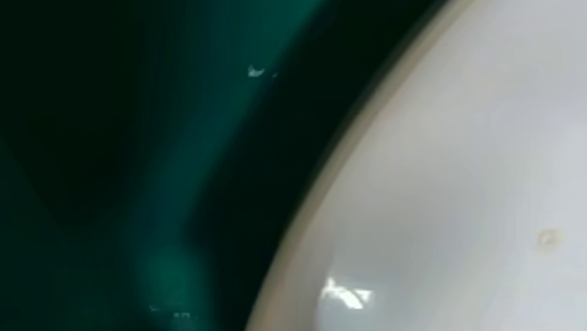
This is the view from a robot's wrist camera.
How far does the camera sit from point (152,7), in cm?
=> approximately 8.3cm
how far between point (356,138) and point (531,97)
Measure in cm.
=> approximately 3.0cm
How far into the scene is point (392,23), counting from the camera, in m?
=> approximately 0.096m
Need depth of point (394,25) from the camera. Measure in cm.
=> approximately 9.6cm
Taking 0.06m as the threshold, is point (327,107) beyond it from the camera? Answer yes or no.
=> yes
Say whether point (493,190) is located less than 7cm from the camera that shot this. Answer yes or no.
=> no
